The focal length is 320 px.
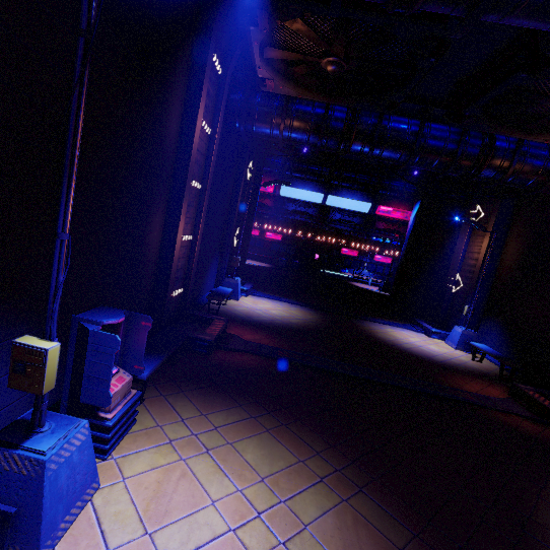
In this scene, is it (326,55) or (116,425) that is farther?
(326,55)

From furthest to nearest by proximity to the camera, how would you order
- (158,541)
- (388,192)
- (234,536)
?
(388,192)
(234,536)
(158,541)

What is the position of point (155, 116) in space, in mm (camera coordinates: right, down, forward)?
(-2525, -3354, 6735)

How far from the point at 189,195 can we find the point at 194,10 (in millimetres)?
4340

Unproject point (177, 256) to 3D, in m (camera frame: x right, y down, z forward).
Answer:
(-2.71, -0.52, 8.81)

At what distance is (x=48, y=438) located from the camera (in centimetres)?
333

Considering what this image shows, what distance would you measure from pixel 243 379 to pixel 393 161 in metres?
10.3

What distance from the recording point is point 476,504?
5.49m

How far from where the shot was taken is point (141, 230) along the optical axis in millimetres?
7216

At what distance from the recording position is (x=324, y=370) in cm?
963

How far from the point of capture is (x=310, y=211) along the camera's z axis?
118 feet

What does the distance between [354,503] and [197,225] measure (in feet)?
27.7

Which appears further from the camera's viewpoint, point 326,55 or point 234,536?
point 326,55

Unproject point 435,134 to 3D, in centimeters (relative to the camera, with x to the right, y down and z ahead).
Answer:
(587, -516, 1221)

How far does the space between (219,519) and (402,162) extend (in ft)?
42.7

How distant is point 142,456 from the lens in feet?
15.7

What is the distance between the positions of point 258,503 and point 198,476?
36.7 inches

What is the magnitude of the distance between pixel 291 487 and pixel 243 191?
16.2 meters

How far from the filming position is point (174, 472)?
463 cm

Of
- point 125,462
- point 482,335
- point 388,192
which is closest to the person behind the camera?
point 125,462

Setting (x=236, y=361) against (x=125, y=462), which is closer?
(x=125, y=462)

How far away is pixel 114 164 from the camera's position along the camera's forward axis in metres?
5.59

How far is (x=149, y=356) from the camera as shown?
6.39 meters
